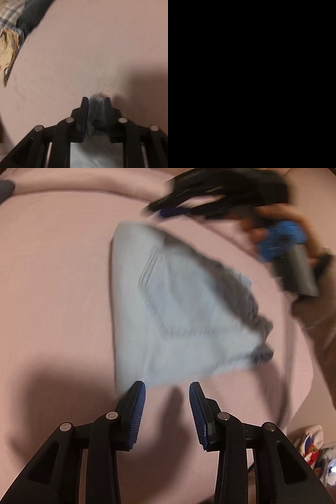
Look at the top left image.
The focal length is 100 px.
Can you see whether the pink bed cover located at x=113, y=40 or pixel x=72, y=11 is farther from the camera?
Pixel x=72, y=11
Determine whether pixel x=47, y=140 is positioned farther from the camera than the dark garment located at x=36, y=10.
No
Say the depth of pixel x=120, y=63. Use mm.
163 millimetres
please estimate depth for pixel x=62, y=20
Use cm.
27.0 centimetres
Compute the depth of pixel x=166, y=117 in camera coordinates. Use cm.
11.0 centimetres
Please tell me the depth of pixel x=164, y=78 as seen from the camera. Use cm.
12.2 centimetres
